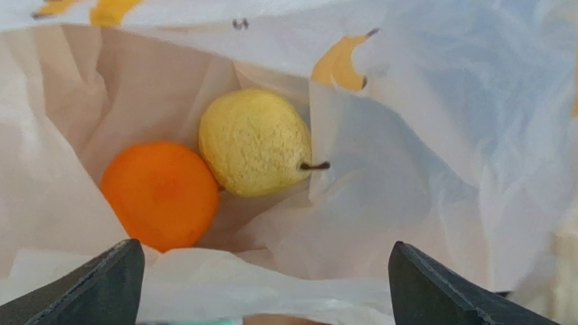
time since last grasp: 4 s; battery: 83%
Q: I'd like to know the distance between point (85,145) and the yellow lemon at (254,142).
A: Measured in 3D, the distance from point (85,145) to the yellow lemon at (254,142) is 4.5 inches.
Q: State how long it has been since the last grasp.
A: 4 seconds
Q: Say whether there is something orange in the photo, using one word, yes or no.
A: Yes
Q: Say the depth of the yellow lemon at (254,142).
A: The distance from the camera to the yellow lemon at (254,142) comes out to 12.2 inches.
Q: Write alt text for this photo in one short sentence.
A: A round orange item and a yellow fruit with a dark stem sit in a crinkled pale bag between two dark gripper fingers.
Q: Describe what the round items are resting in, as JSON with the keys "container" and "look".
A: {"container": "bag", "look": "thin, pale and crinkled"}
